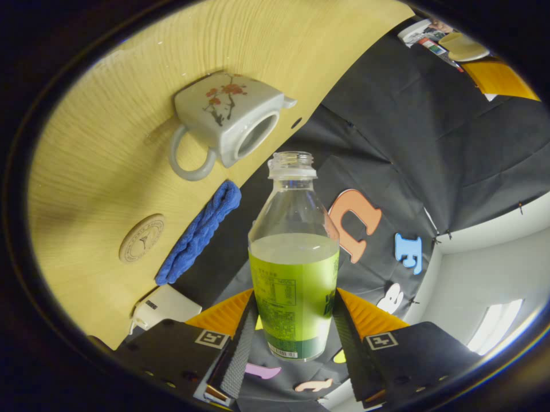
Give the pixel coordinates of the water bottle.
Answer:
(294, 269)

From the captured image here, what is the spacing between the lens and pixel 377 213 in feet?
2.964

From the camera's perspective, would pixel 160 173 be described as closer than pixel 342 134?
Yes

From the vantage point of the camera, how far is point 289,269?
0.311 feet

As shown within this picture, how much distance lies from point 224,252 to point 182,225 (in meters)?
0.259

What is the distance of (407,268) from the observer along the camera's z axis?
92.7 centimetres

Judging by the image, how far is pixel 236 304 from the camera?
107 millimetres

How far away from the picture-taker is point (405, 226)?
980mm

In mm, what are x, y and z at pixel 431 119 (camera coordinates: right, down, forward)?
(819, -556, 604)

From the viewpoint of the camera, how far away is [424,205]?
3.472 ft

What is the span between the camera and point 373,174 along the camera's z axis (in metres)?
0.944

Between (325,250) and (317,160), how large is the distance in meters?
0.797

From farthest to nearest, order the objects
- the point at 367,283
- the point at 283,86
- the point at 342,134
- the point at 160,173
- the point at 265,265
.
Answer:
1. the point at 342,134
2. the point at 367,283
3. the point at 283,86
4. the point at 160,173
5. the point at 265,265

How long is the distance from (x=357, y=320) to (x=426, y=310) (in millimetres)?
2738

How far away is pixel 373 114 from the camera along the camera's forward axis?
2.641 feet

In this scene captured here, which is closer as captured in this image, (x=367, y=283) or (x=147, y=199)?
(x=147, y=199)

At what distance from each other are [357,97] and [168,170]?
1021 mm

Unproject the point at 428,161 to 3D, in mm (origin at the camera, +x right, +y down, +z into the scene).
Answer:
(943, -332, 817)
